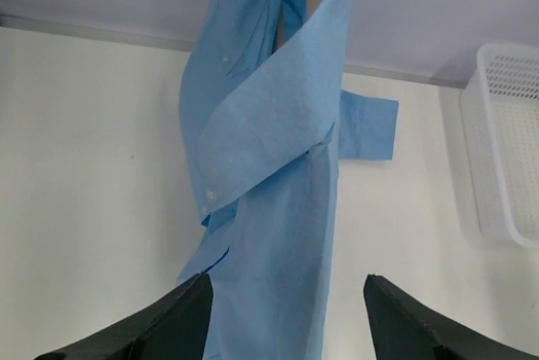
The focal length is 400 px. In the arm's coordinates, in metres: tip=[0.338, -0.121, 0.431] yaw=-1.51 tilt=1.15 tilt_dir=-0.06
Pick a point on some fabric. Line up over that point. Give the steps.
Fabric: pixel (267, 117)
Going straight down, the gripper lands at: (255, 302)
Gap right in the picture ≈ -0.006 m, after correcting for the viewing angle (in raw pixels, the point is right of the landing spot)
Gap up in the picture ≈ 0.085 m
Picture right, in the arm's axes = (cos(yaw), sin(yaw)) = (cos(-1.51), sin(-1.51)) = (0.061, -0.998)
Picture up, in the arm's axes = (-sin(yaw), cos(yaw)) = (0.998, 0.061)
Move = gap right × picture right + gap up × picture up = -0.006 × (0.061, -0.998) + 0.085 × (0.998, 0.061) = (0.084, 0.011) m
New position = tip + move = (0.338, -0.121) + (0.084, 0.011) = (0.422, -0.110) m
Length of the move = √(0.084² + 0.011²) = 0.085 m
Lined up before moving (within 0.02 m)? 0.085 ≥ 0.02, so no
